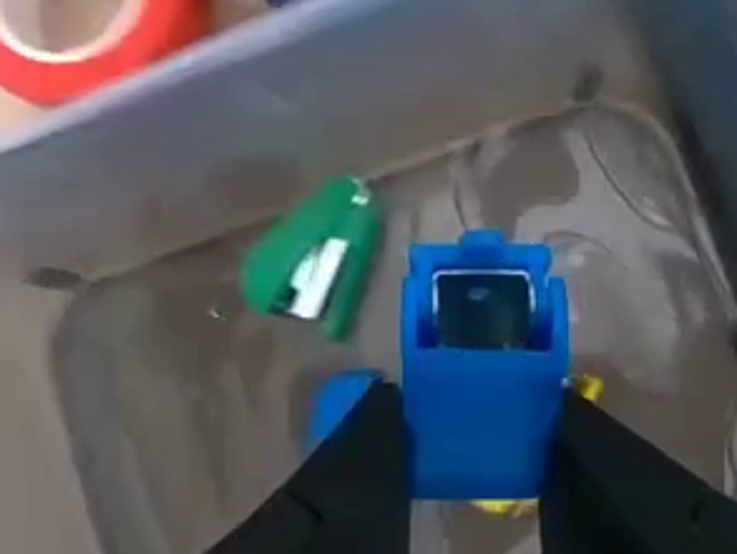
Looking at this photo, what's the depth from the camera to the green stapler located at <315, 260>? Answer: about 7.9 in
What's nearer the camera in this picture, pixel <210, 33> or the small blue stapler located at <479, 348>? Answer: the small blue stapler located at <479, 348>
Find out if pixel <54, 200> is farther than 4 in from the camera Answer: yes
